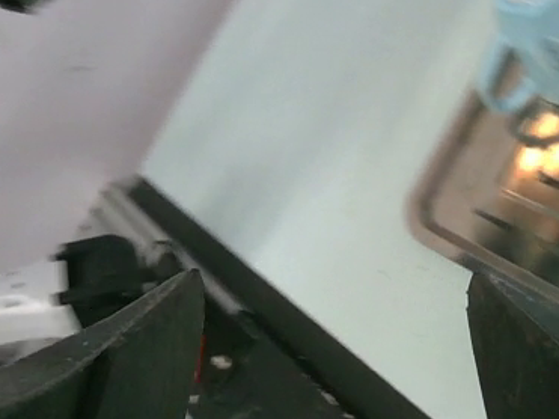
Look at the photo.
- If I'm looking through this camera, how far away is the spot at (341, 311), in millimetres?
= 514
- Distance between the spot at (452, 51) and the spot at (485, 376) please
Answer in millimetres.
= 447
- Estimate the distance between the camera and the spot at (485, 376). Answer in millimetres.
= 129
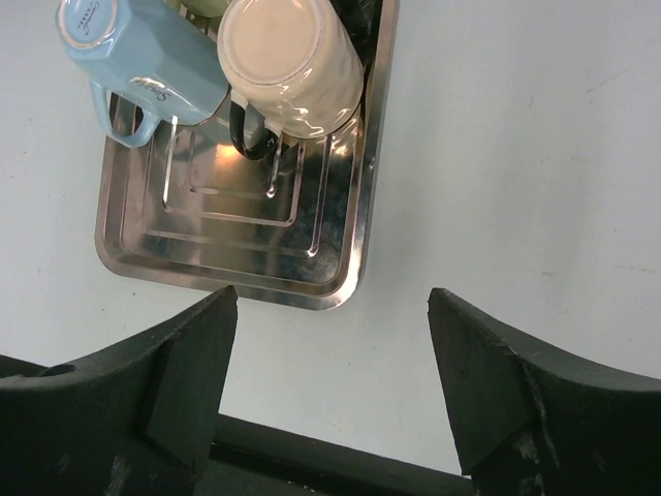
- If I'm looking through this camera, how far away is the spot at (570, 404), in millimetres?
= 61
- Distance between the spot at (610, 160) and the spot at (304, 154) please
Answer in millimetres.
= 229
- Estimate the distance between the camera and the spot at (610, 160). Answer in millimetres.
= 282
